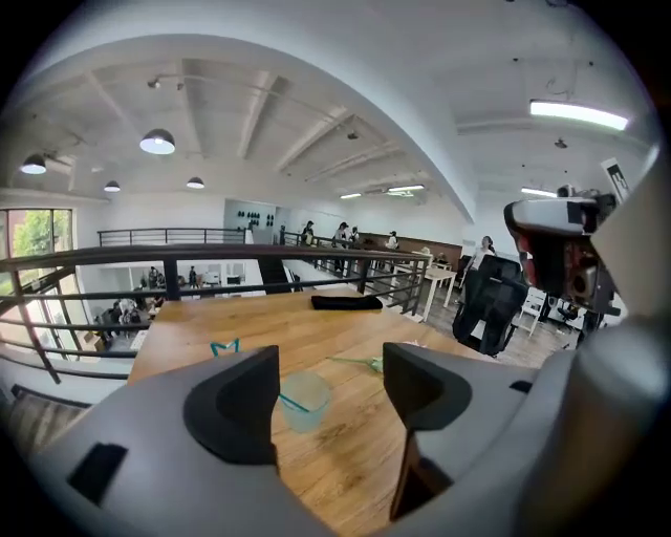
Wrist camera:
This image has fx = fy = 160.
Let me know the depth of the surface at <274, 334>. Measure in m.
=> Around 0.457 m
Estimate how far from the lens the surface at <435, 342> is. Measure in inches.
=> Around 19.9 in
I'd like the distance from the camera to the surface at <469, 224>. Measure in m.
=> Around 3.720 m
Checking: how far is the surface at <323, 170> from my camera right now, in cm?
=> Around 484.3 cm
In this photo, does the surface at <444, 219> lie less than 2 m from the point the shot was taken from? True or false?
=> False
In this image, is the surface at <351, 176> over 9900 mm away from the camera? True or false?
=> False
